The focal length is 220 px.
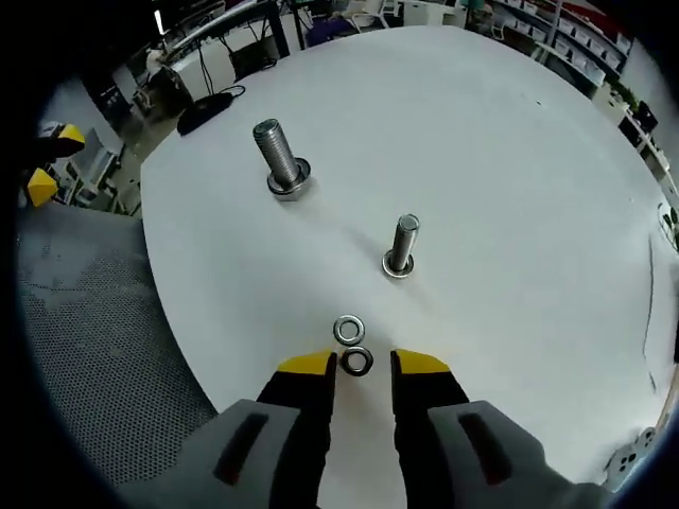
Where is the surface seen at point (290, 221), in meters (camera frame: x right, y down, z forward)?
(-0.049, -0.025, 0.165)

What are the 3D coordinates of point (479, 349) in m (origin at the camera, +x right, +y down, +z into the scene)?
(0.080, 0.062, 0.118)

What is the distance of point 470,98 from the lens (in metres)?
0.219

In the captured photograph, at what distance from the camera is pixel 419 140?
0.188 metres

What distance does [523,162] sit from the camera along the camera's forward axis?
0.562ft

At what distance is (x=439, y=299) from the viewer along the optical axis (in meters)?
0.134

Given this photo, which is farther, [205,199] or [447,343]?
[205,199]

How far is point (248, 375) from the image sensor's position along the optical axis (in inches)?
4.90

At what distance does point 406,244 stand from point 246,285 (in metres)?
0.116

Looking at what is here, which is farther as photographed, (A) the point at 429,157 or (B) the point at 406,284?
(A) the point at 429,157

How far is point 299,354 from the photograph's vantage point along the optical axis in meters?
0.129

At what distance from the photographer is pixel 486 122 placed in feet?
0.647

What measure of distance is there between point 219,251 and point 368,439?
179mm

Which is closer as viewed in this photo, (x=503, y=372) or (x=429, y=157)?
(x=503, y=372)

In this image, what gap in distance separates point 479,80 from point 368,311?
0.399 m

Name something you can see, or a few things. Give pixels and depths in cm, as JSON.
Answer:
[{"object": "big bolt", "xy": [280, 159], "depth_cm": 13.8}, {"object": "small stud", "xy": [401, 248], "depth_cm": 10.7}, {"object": "white table", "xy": [509, 170], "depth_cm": 16.8}]

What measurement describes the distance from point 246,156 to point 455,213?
0.210m

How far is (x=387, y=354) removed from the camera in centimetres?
12.5
